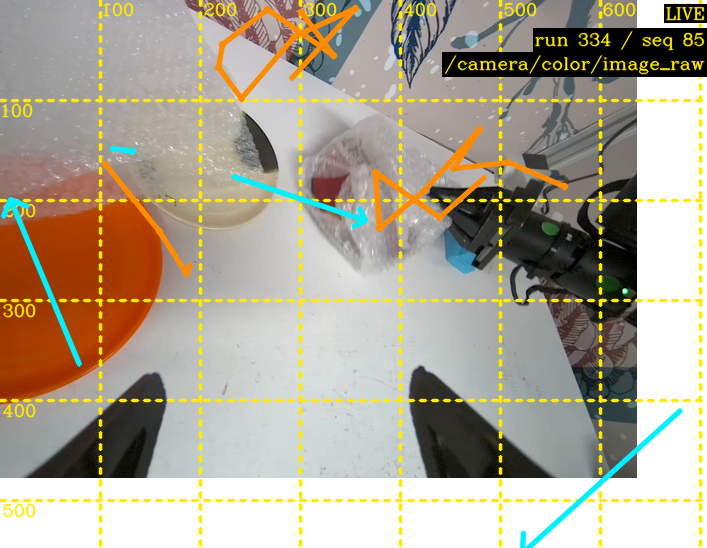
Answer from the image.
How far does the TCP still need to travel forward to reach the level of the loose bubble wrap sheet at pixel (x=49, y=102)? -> 0.148 meters
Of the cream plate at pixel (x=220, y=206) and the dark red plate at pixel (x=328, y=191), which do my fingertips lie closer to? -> The cream plate
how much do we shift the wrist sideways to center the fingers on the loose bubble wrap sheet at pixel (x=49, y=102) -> 0.169 meters left
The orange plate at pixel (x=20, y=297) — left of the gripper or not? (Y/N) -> Y
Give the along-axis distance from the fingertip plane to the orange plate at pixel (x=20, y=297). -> 0.075 meters
